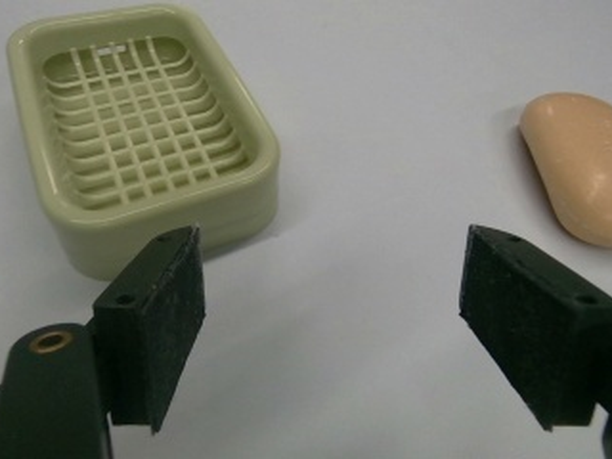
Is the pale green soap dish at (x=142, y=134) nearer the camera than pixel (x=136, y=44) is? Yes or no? yes
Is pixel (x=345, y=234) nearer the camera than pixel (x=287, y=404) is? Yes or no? no
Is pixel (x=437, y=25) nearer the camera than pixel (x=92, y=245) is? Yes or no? no
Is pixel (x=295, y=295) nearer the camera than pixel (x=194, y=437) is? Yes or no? no
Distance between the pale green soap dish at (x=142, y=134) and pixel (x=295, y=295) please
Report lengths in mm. Roughly 92mm in a straight line.
